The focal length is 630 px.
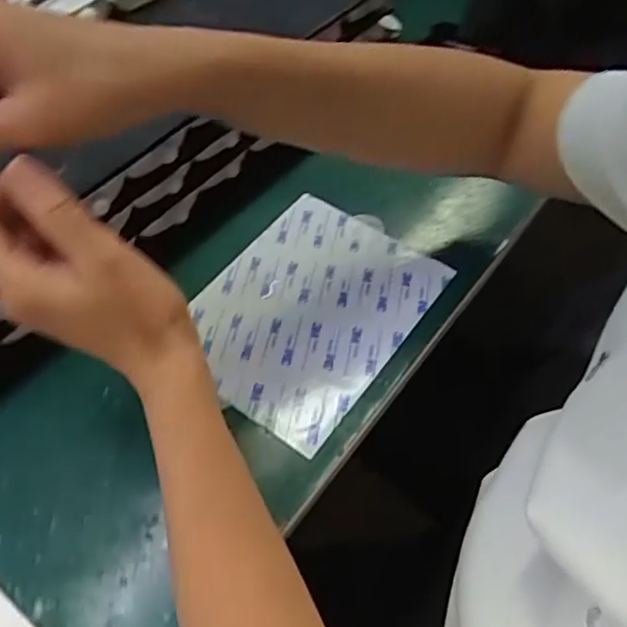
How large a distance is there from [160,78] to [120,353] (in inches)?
5.02

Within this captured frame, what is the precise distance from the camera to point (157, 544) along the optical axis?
0.348m

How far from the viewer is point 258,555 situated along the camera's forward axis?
1.048ft

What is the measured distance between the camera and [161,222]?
46.1cm

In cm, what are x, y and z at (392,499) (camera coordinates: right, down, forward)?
(7.7, 18.0, 61.3)

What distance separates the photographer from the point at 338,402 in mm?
394

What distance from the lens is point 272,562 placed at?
0.321 m

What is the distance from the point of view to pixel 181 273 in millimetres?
465

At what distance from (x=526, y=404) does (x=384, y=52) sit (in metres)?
0.385

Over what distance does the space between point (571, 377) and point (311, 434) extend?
33.6cm

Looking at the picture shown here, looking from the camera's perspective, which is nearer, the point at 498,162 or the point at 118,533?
the point at 118,533

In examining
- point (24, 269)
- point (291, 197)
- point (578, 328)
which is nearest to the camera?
point (24, 269)

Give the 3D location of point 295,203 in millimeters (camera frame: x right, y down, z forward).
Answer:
(-14, -85, 489)

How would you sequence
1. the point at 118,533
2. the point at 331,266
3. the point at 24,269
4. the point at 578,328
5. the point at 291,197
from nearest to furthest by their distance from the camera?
the point at 24,269, the point at 118,533, the point at 331,266, the point at 291,197, the point at 578,328

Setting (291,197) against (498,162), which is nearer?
(498,162)

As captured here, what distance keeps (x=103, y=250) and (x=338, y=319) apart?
18.9 cm

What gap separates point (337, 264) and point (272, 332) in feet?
0.244

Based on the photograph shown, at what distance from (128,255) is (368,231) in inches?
9.05

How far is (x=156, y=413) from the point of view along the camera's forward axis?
0.994ft

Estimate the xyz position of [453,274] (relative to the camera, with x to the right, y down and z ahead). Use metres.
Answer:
(0.099, -0.028, 0.448)

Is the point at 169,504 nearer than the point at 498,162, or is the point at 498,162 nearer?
the point at 169,504

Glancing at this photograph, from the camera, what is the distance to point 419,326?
42.4cm

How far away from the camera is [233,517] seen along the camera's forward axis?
318 mm
